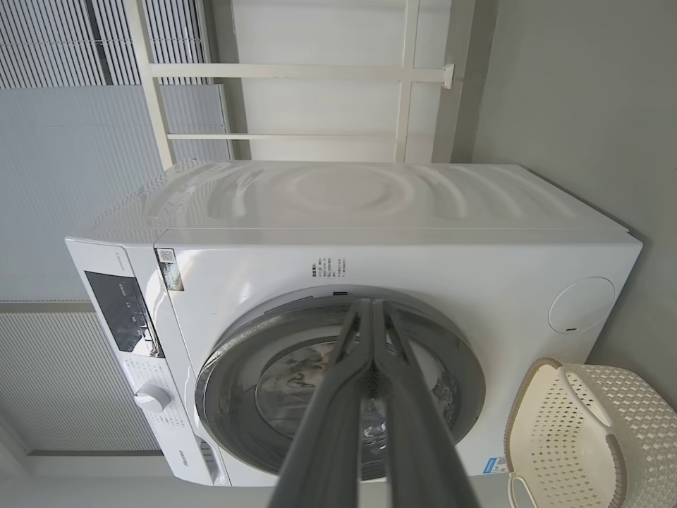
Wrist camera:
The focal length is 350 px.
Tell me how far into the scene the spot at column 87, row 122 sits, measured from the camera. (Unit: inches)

48.0 in

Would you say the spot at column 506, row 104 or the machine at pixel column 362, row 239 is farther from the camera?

the spot at column 506, row 104

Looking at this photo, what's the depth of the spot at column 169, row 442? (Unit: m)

0.648 m

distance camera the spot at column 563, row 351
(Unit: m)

0.524 m

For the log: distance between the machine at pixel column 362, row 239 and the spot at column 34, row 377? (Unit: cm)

216.5 cm

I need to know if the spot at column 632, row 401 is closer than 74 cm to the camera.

yes

